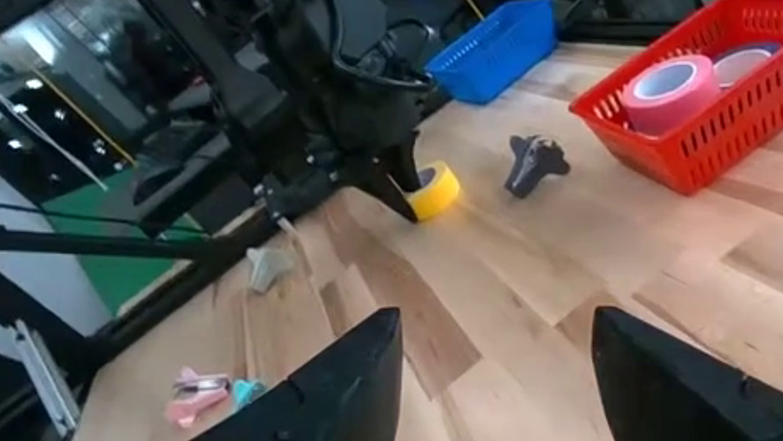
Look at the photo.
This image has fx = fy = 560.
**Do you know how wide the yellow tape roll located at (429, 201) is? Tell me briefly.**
Maybe 5.1 cm.

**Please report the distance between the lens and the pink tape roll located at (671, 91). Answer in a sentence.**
The pink tape roll located at (671, 91) sits about 38.4 cm away.

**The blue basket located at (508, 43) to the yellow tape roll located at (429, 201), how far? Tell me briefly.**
Estimated: 25.6 cm.

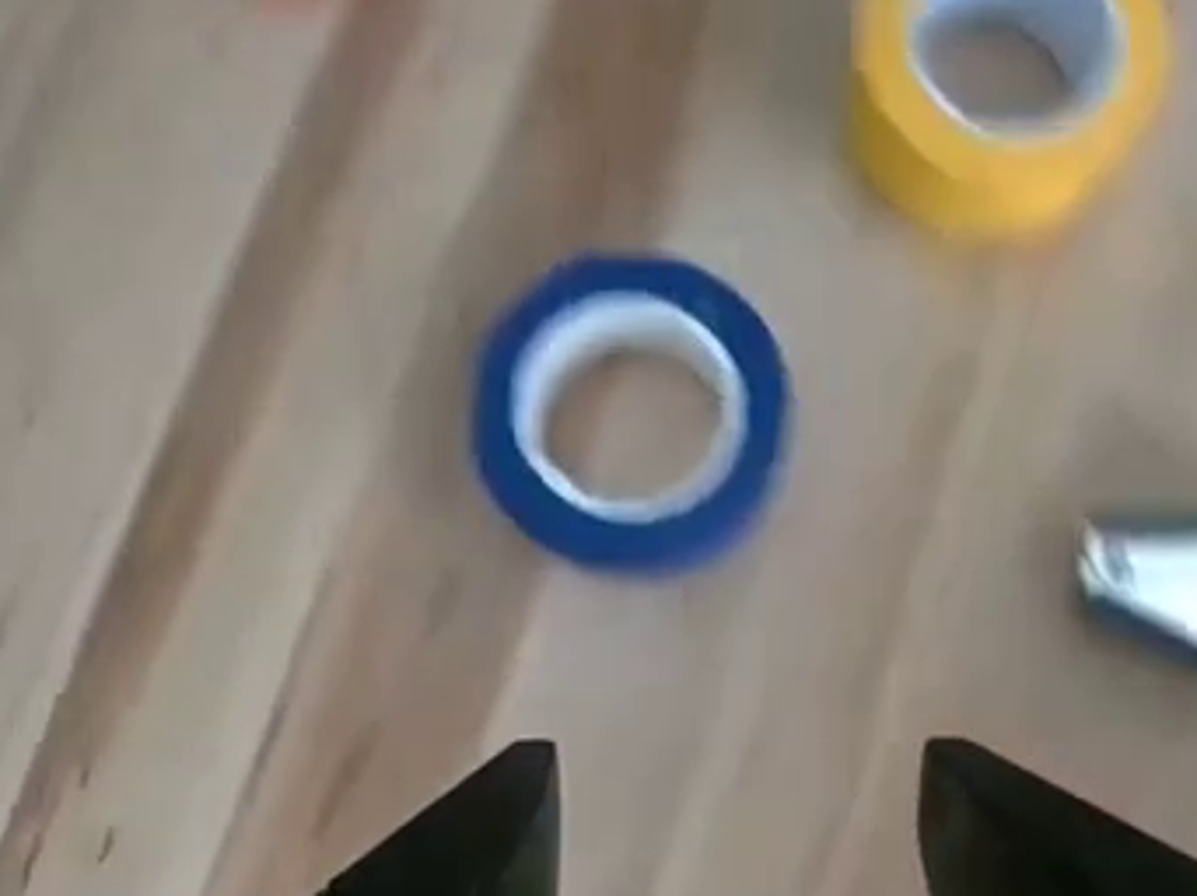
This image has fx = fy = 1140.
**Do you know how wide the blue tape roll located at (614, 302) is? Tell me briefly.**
Maybe 6.0 cm.

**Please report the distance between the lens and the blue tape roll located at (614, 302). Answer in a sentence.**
The blue tape roll located at (614, 302) sits about 21.9 cm away.

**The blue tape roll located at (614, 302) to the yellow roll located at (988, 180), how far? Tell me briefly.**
Estimated: 7.7 cm.

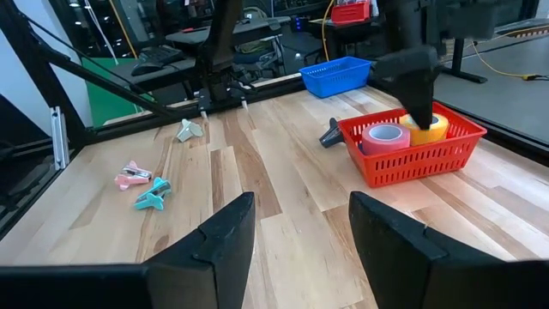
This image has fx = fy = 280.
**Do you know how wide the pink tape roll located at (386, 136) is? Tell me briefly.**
Maybe 5.8 cm.

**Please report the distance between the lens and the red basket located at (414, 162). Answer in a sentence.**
The red basket located at (414, 162) sits about 34.1 cm away.

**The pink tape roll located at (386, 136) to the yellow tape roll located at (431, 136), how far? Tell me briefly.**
Estimated: 5.6 cm.

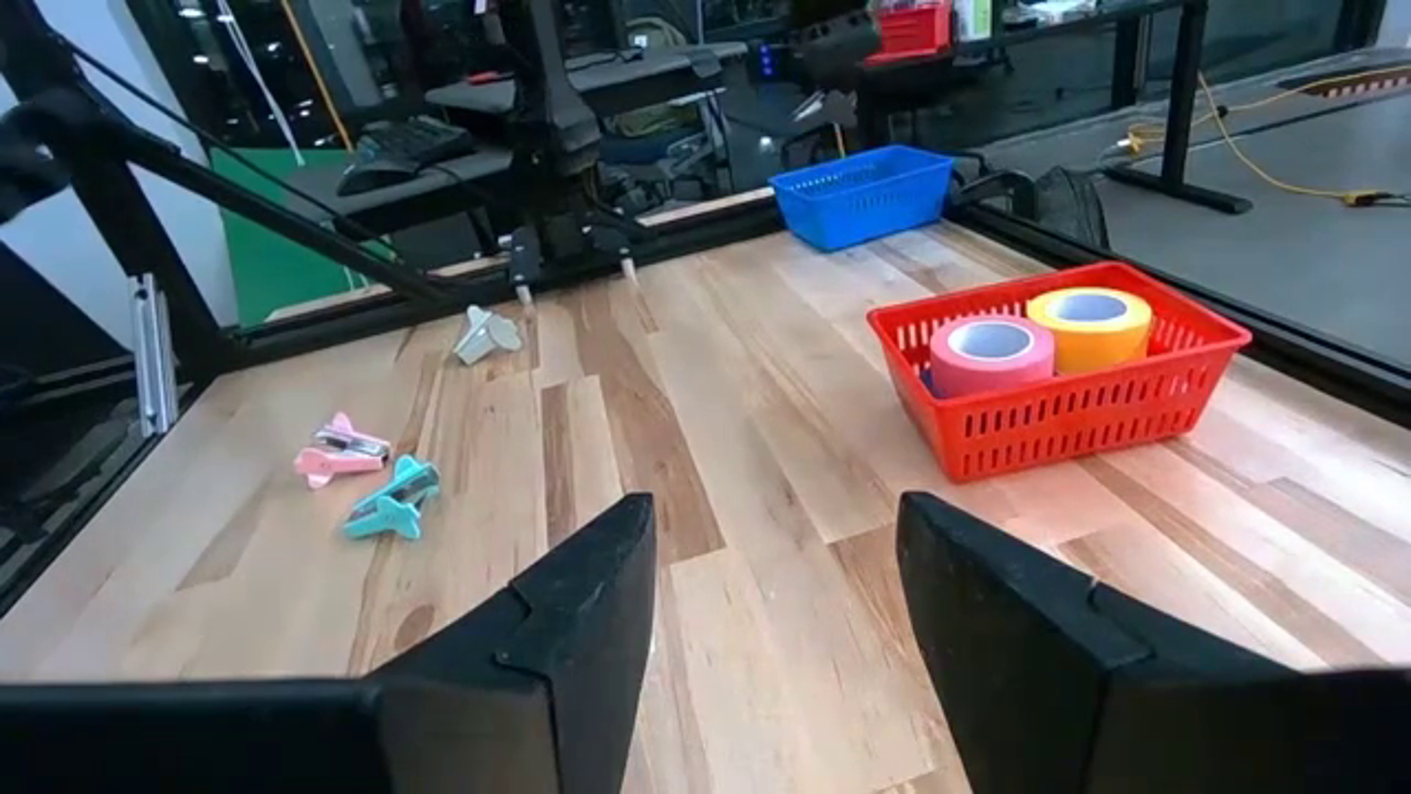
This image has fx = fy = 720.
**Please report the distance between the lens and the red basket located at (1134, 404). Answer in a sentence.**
The red basket located at (1134, 404) sits about 34.1 cm away.

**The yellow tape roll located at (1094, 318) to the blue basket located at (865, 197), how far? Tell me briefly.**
Estimated: 32.3 cm.

